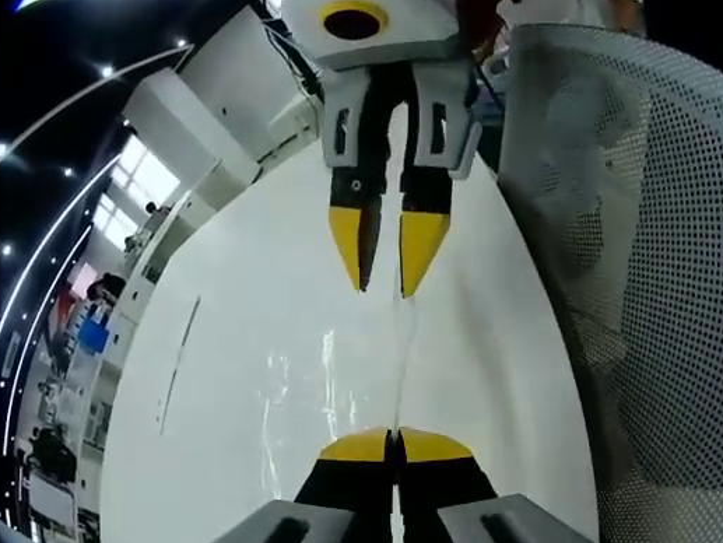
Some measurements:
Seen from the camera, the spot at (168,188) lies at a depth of 178.2 inches.
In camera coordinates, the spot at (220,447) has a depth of 11.1 inches.
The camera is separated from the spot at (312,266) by 15.1 inches.
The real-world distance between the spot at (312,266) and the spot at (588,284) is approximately 12.4 inches.
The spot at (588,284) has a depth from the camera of 6.2 inches.
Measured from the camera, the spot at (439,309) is 9.3 inches away.
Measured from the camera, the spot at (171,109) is 126.5 inches away.
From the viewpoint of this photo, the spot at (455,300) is 9.2 inches away.
